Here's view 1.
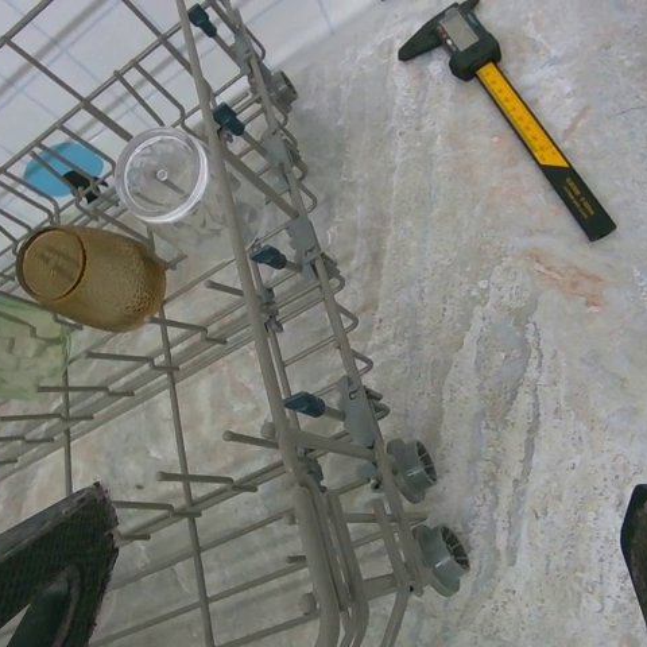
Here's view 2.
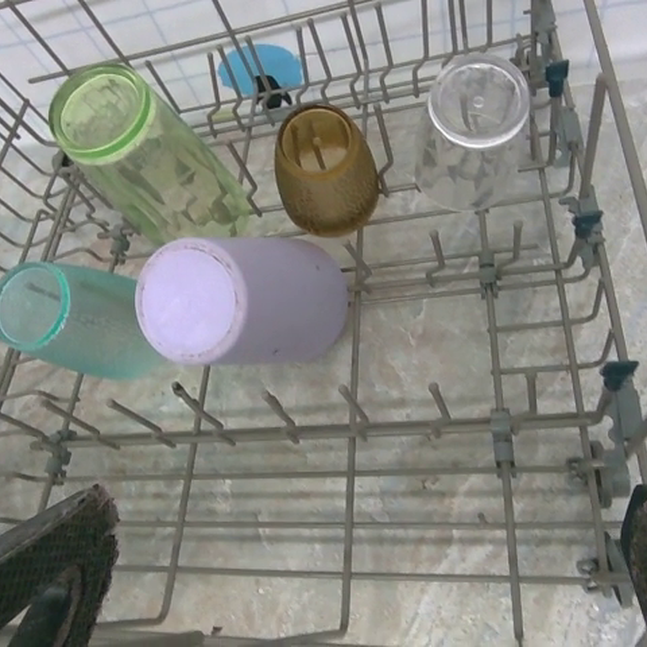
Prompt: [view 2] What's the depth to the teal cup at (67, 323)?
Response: Its depth is about 30.8 cm.

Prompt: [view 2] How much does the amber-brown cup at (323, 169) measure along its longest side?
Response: It measures roughly 9.2 cm.

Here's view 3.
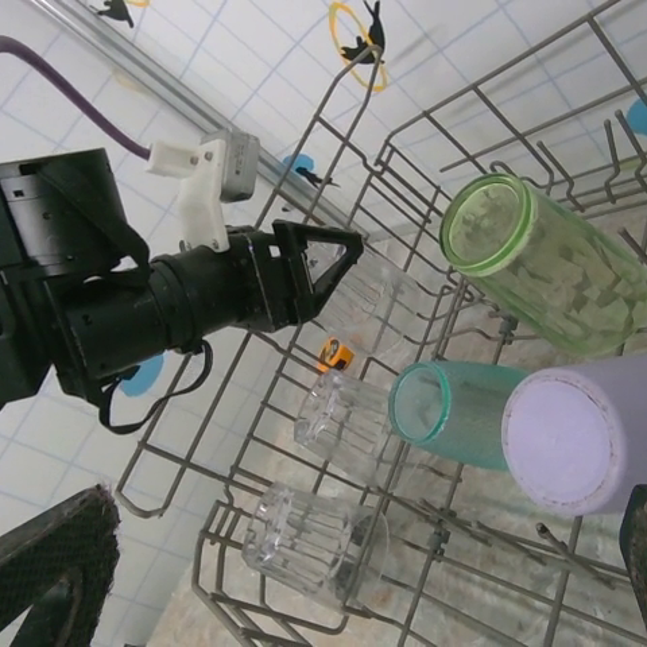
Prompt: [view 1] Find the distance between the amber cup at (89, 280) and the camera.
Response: About 33.9 cm from the camera.

